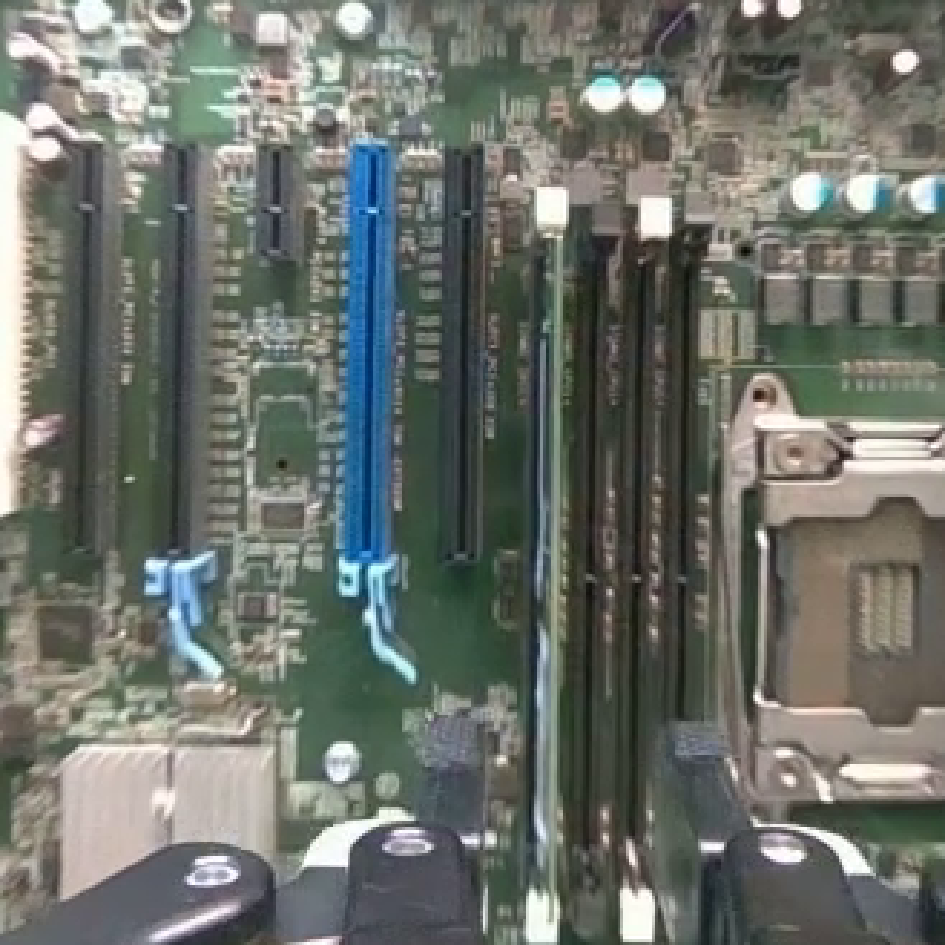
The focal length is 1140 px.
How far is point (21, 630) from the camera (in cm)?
25.1
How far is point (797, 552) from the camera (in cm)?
25.3
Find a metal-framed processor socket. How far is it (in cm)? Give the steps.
Position in the image: (877, 613)
Endpoints: (893, 800), (902, 421)
Size in pixels = √((902 - 893)² + (800 - 421)²) = 379 px
Actual size ≈ 8.5 cm
Distance = focal length · actual size / size in pixels = 1140 · 8.5 / 379 = 25.6 cm
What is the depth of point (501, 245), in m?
0.255
